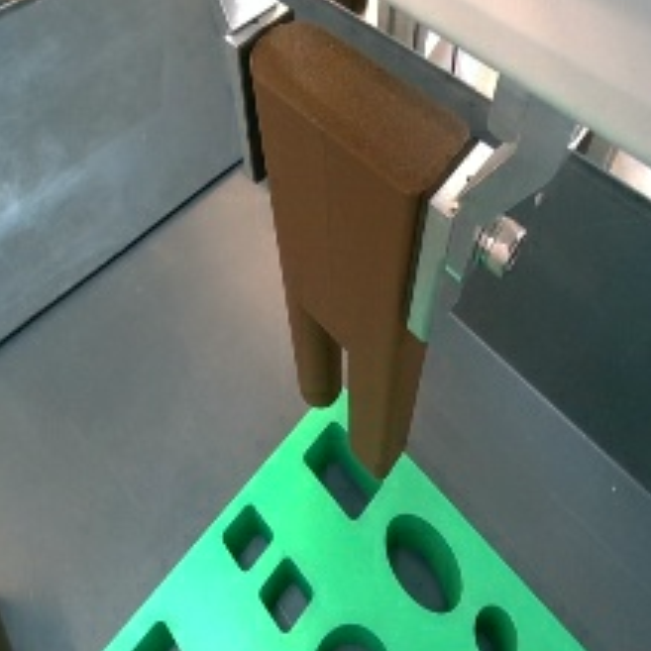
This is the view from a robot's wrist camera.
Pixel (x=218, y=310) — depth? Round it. about 0.48 m
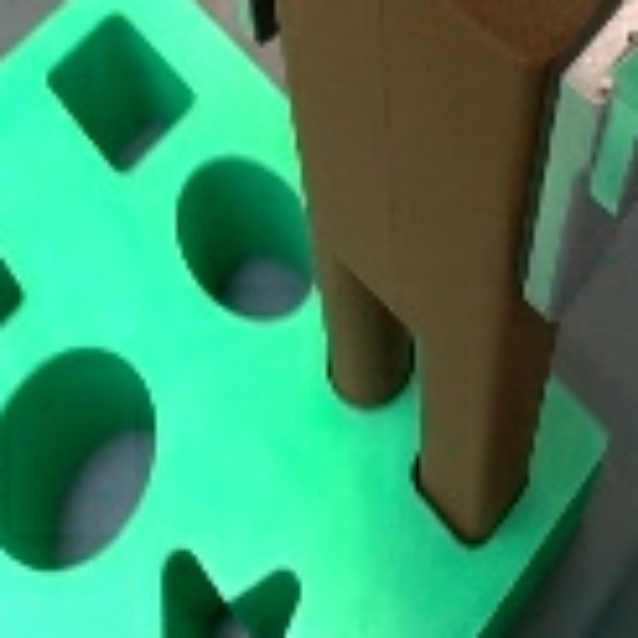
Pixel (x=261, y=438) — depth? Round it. about 0.24 m
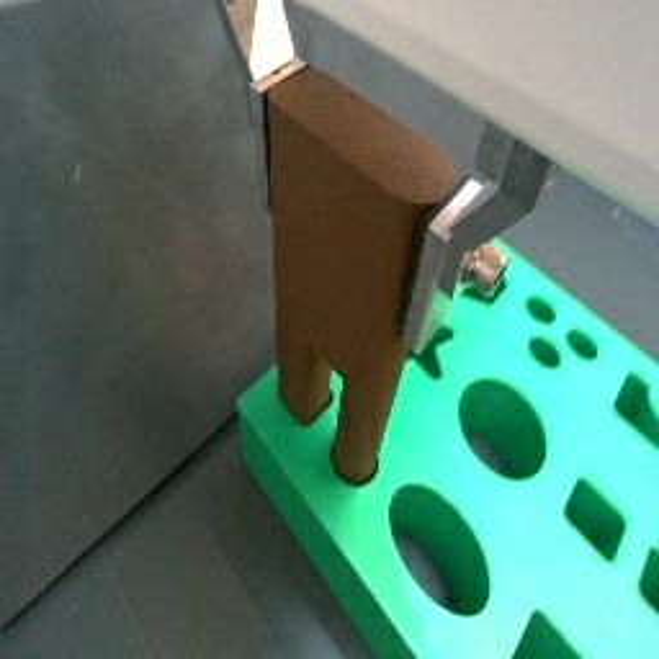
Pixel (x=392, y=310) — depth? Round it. about 0.14 m
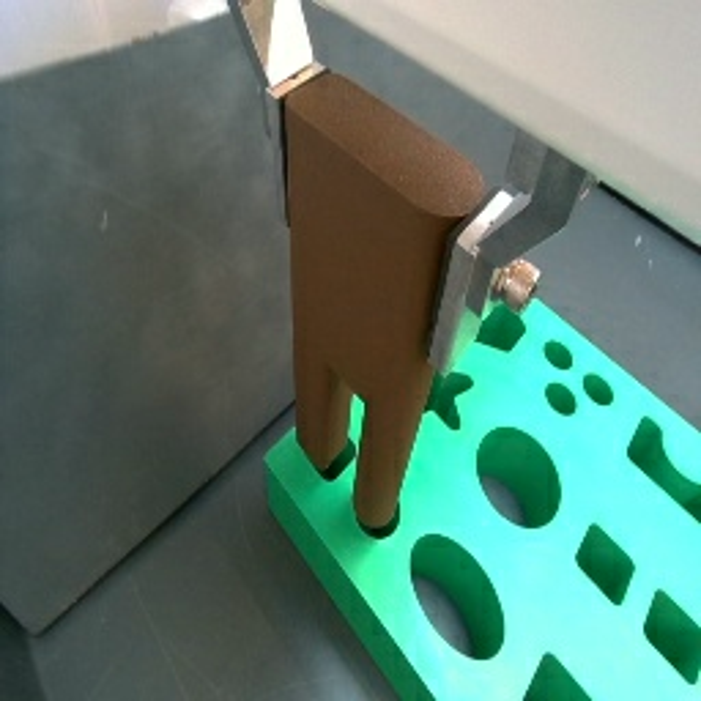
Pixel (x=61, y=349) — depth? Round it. about 0.24 m
